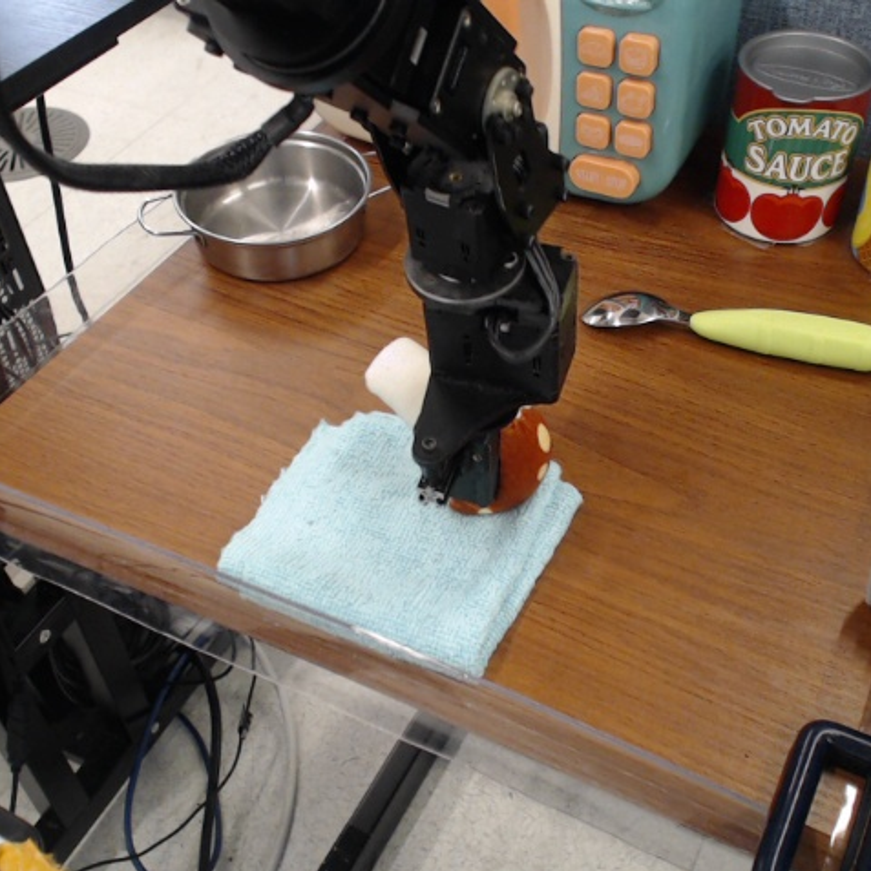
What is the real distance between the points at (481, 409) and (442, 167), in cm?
8.5
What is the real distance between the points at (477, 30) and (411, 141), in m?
0.037
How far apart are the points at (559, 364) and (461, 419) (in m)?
0.039
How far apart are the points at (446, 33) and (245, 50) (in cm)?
5.9
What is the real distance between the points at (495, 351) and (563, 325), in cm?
2.5
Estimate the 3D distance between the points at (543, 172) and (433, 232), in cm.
3.8
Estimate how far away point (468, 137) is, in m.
0.294
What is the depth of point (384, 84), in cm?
26.0
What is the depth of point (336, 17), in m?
0.226
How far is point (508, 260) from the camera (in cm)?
36.0
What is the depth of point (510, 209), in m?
0.327
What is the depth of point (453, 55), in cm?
27.2
